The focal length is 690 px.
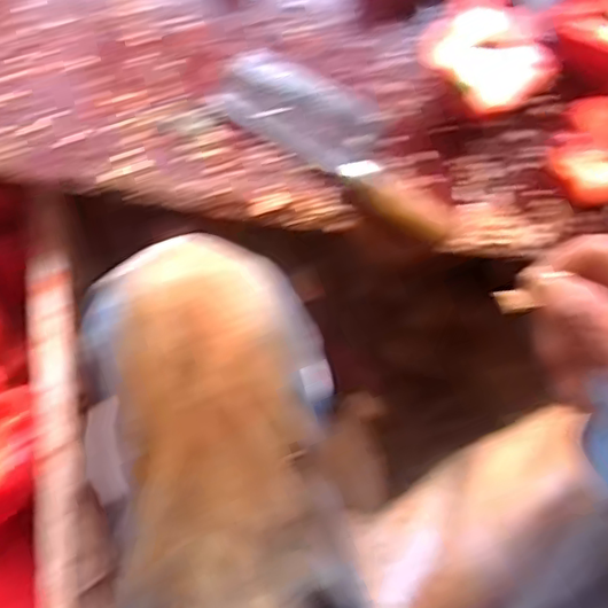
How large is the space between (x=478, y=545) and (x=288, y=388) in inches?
9.17

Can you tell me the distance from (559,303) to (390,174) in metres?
0.192

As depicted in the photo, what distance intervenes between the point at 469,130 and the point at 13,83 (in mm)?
373

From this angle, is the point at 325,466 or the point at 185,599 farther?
the point at 325,466

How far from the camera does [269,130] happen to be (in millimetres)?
549

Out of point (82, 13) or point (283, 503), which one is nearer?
point (283, 503)

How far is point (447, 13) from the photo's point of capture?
0.552m

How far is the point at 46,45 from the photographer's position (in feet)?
1.795

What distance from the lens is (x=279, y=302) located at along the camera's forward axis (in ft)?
1.318

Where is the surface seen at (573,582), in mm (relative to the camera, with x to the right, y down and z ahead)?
(165, 171, 463)

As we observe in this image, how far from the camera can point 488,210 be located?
542mm

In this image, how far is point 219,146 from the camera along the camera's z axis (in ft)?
1.754

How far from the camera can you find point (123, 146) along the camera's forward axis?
1.772ft

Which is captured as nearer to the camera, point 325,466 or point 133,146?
point 133,146

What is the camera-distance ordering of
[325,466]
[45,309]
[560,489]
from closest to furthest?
[560,489] < [45,309] < [325,466]

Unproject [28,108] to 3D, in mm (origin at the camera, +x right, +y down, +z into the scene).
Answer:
(-225, -159, 534)

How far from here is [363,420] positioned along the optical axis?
0.797 meters

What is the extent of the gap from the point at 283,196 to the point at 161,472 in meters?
0.258

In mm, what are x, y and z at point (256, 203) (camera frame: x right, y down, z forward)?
(-39, -80, 542)

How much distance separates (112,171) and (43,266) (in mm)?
107

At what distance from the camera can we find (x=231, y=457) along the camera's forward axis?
0.359 m

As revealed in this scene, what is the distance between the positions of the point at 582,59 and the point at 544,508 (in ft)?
1.156

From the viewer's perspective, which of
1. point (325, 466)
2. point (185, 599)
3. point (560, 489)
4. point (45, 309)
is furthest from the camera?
point (325, 466)
